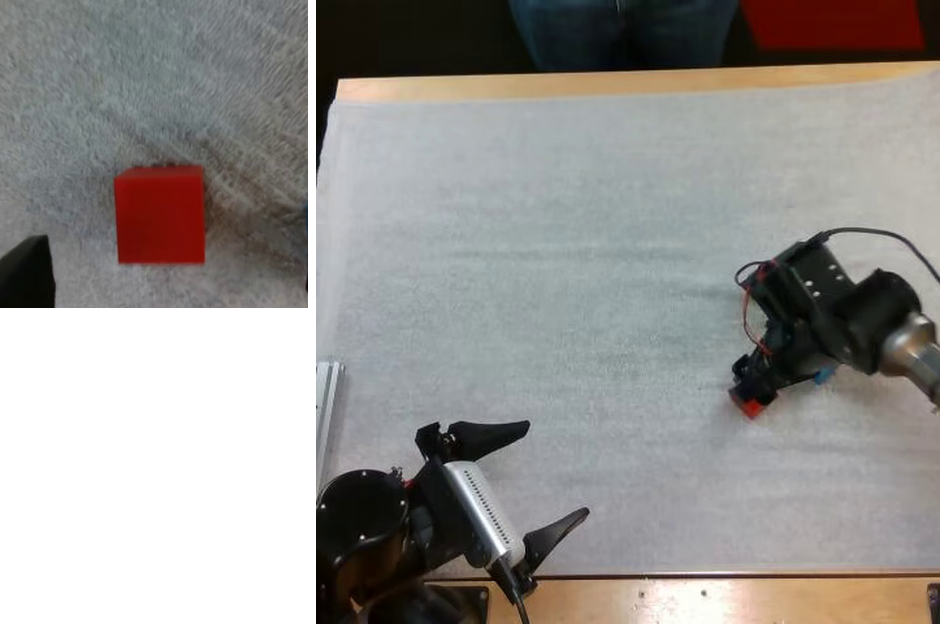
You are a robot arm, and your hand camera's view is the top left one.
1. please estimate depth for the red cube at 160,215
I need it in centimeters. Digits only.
17.0
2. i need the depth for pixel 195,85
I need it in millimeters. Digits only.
200
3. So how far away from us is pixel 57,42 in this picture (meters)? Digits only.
0.205
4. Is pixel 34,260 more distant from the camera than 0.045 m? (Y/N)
Y
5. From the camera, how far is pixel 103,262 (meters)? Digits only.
0.212
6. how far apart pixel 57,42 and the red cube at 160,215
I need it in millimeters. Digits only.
103
